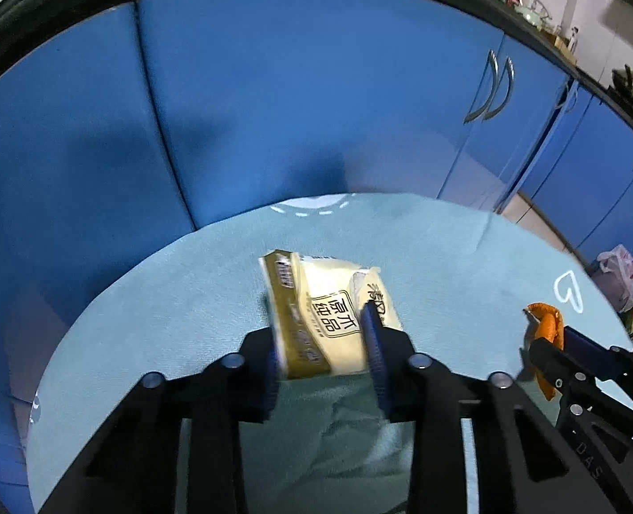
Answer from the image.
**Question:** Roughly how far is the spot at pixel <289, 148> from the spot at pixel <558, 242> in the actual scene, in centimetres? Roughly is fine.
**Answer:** 152cm

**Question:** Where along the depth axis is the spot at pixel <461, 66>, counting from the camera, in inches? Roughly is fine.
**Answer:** 8in

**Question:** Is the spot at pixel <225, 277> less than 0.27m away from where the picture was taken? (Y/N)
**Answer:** Y

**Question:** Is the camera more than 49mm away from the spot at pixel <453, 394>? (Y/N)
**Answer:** Y

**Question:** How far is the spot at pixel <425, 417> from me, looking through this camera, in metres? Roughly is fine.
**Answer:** 0.06m

